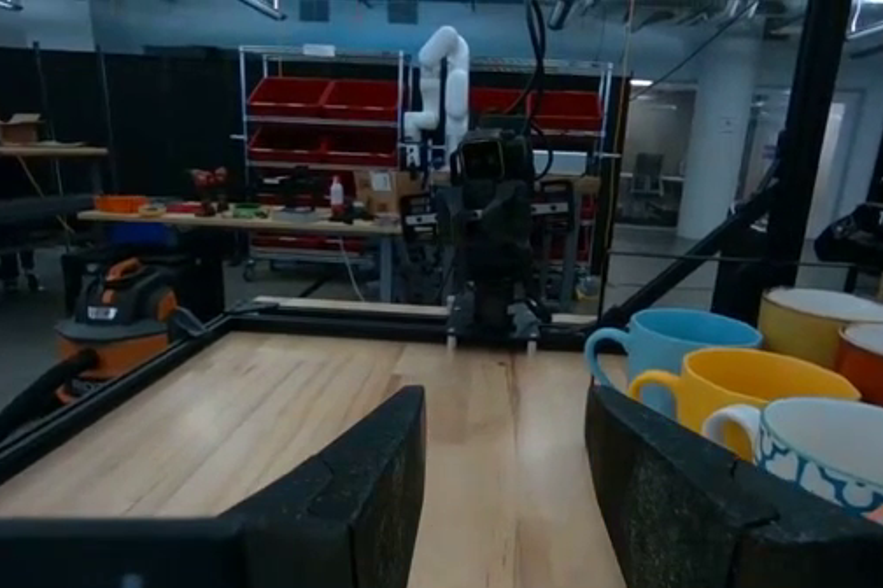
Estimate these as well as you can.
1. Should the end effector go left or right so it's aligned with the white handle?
Right
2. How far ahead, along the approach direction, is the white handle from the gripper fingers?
5.6 in
